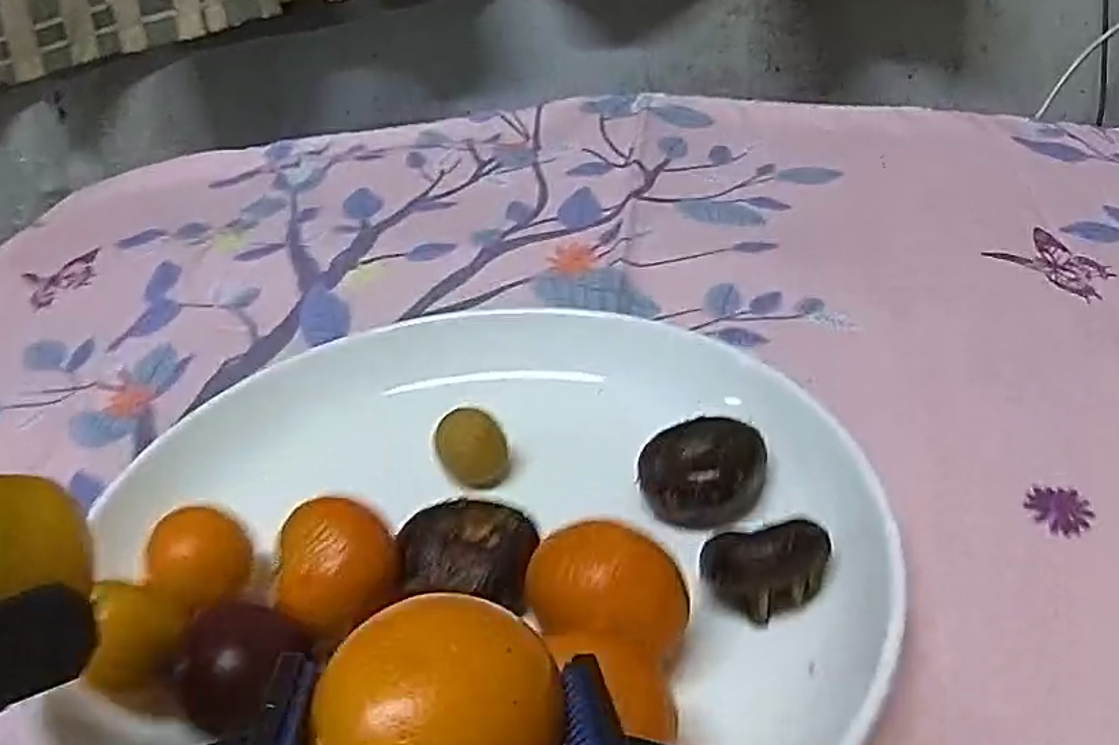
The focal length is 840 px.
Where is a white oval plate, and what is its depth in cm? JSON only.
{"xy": [779, 704], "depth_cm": 19.9}
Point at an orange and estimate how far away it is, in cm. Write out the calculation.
Pixel: (438, 704)
Edges: (310, 719), (561, 719)
Span in pixels = 561 - 310 = 251 px
Actual span ~ 3.3 cm
Distance from the camera = focal length * actual span / span in pixels = 840 * 3.3 / 251 = 11.0 cm
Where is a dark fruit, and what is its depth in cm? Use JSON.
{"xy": [234, 643], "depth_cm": 20.8}
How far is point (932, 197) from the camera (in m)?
0.409
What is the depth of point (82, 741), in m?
0.209
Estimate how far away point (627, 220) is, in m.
0.427
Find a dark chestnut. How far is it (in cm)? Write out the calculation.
Pixel: (704, 470)
Edges: (637, 472), (767, 472)
Span in pixels = 767 - 637 = 130 px
Actual span ~ 4.2 cm
Distance from the camera = focal length * actual span / span in pixels = 840 * 4.2 / 130 = 27.1 cm
